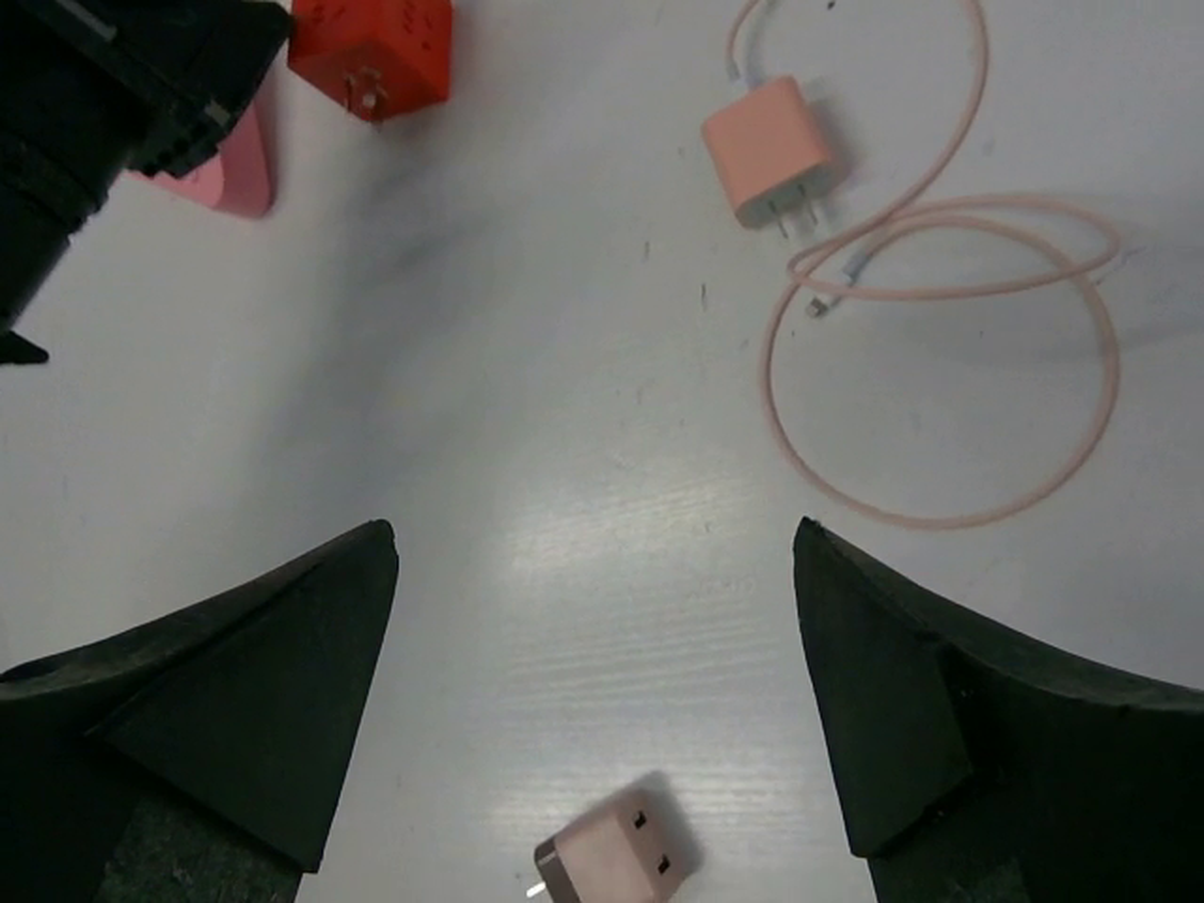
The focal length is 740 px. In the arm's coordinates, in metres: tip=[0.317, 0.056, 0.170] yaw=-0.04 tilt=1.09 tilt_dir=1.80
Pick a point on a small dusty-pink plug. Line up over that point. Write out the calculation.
Small dusty-pink plug: at (612, 866)
Where the gripper would land: (788, 549)
Offset right in the picture ~ -0.064 m
Offset up in the picture ~ -0.120 m
Picture right, in the arm's axes = (cos(yaw), sin(yaw)) = (cos(-0.04), sin(-0.04)) = (0.999, -0.040)
Picture up, in the arm's axes = (-sin(yaw), cos(yaw)) = (0.040, 0.999)
Move = offset right * picture right + offset up * picture up = -0.064 * (0.999, -0.040) + (-0.120) * (0.040, 0.999) = (-0.069, -0.117) m
Goal = tip + move = (0.317, 0.056) + (-0.069, -0.117) = (0.248, -0.061) m
Distance to move = sqrt((-0.069)**2 + (-0.117)**2) = 0.136 m
Lined up before moving (within 0.02 m)? 0.136 >= 0.02, so no
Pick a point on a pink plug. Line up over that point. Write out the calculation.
Pink plug: at (768, 155)
Where the gripper would land: (788, 549)
Offset right in the picture ~ 0.004 m
Offset up in the picture ~ 0.152 m
Picture right, in the arm's axes = (cos(yaw), sin(yaw)) = (cos(-0.04), sin(-0.04)) = (0.999, -0.040)
Picture up, in the arm's axes = (-sin(yaw), cos(yaw)) = (0.040, 0.999)
Move = offset right * picture right + offset up * picture up = 0.004 * (0.999, -0.040) + 0.152 * (0.040, 0.999) = (0.010, 0.152) m
Goal = tip + move = (0.317, 0.056) + (0.010, 0.152) = (0.327, 0.208) m
Distance to move = sqrt(0.010**2 + 0.152**2) = 0.152 m
Lined up before moving (within 0.02 m)? 0.152 >= 0.02, so no
